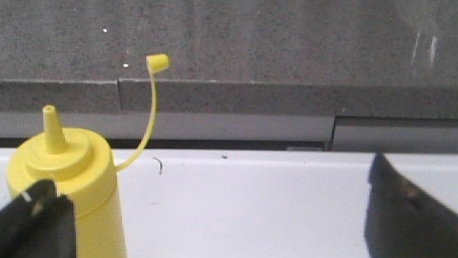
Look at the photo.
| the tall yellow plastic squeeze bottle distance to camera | 0.283 m |
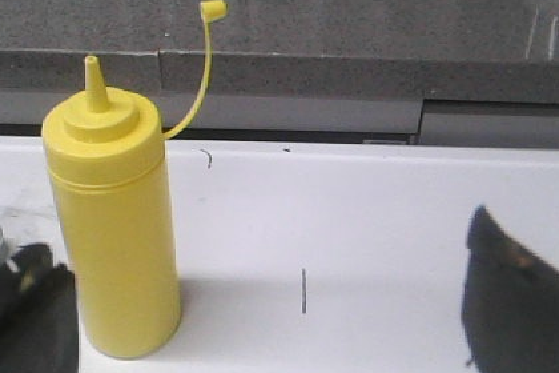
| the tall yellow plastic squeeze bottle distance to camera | 0.323 m |
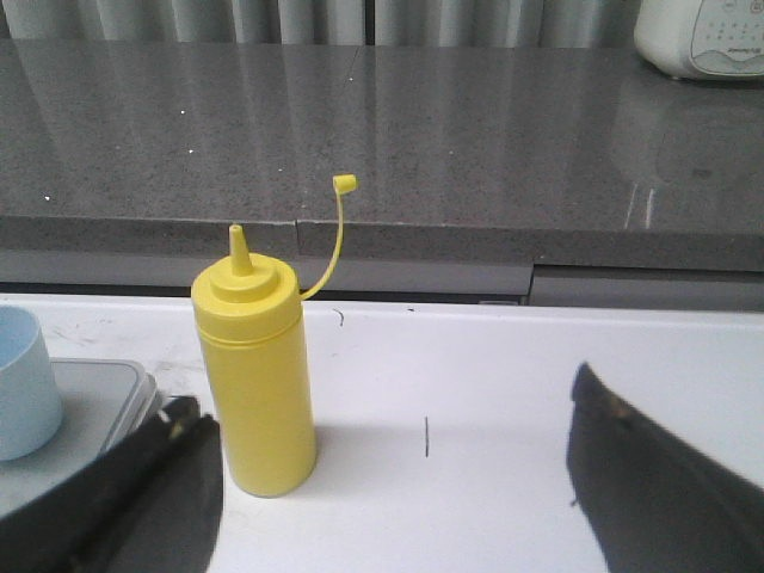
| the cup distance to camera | 0.373 m |
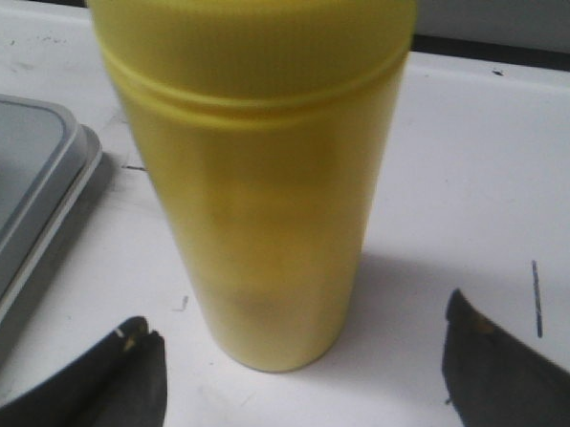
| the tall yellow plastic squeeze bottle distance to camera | 0.078 m |
